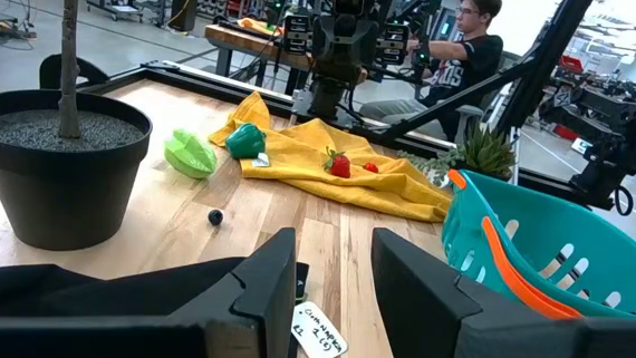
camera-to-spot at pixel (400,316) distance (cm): 8
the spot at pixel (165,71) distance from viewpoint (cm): 74
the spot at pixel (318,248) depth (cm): 38
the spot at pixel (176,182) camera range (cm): 42
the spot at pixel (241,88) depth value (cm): 78
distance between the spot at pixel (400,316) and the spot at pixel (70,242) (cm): 29
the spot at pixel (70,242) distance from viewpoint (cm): 28
